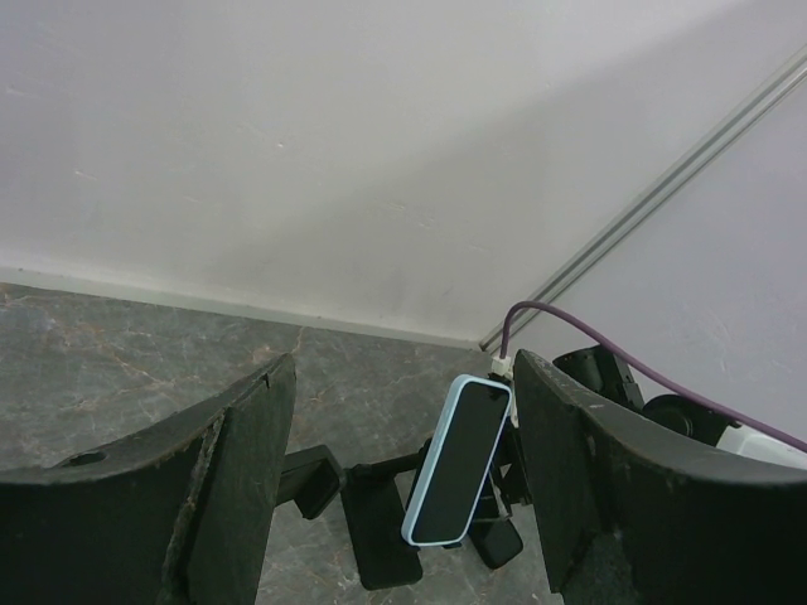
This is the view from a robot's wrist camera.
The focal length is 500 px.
Question for the scene: gripper goes 2 inches ahead in its facing direction — is the dark phone stand at (387, 561) still beyond it? Return a boolean.
Answer: False
gripper has to go right for the dark phone stand at (387, 561)? Return a boolean.
Answer: False
